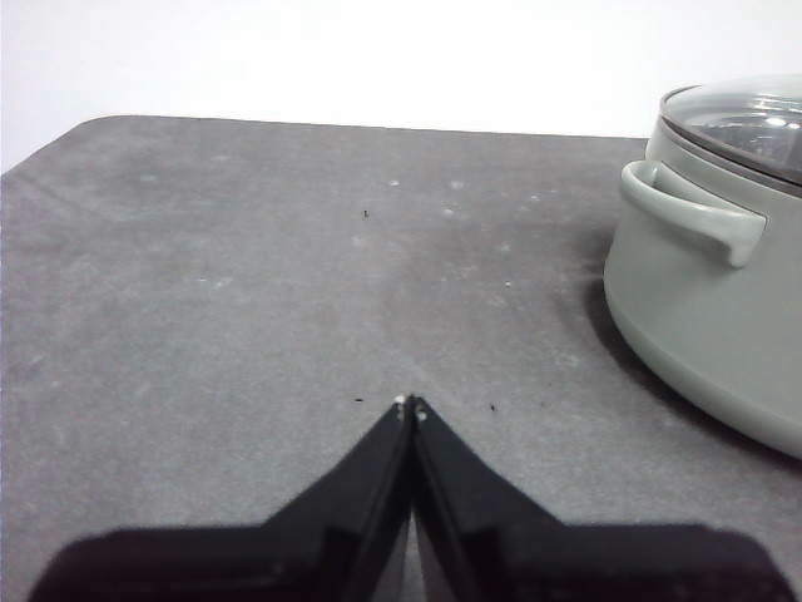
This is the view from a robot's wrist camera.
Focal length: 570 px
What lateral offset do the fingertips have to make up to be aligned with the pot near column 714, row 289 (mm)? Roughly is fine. 146 right
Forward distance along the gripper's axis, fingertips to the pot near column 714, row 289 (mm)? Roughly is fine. 143
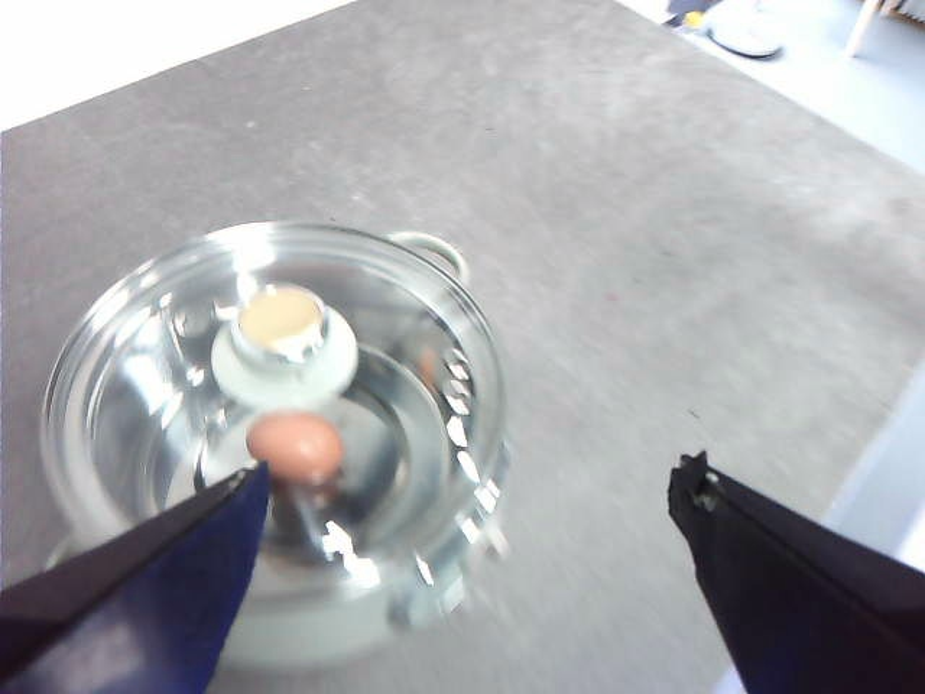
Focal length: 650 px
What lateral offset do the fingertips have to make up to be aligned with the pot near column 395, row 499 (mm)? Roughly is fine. 53 left
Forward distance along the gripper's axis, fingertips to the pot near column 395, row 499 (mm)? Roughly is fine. 266
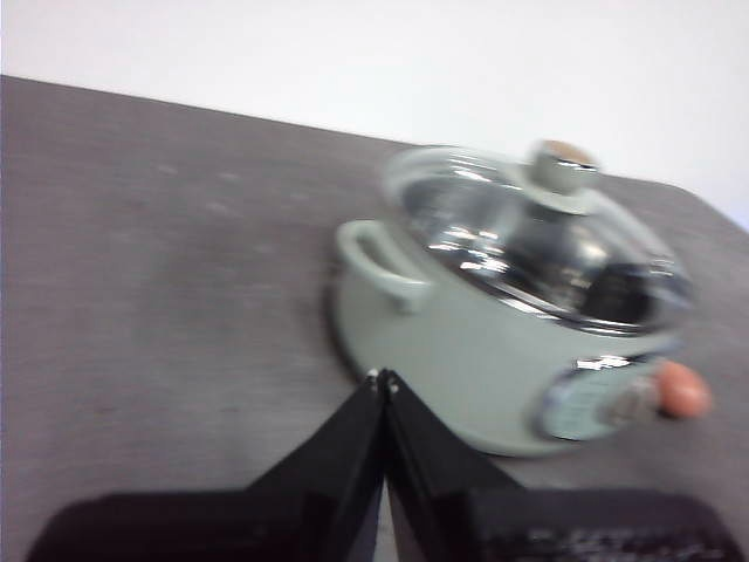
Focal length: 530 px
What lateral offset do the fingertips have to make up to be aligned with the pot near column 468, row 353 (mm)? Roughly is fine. 52 right
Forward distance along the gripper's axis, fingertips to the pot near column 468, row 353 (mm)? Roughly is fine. 172
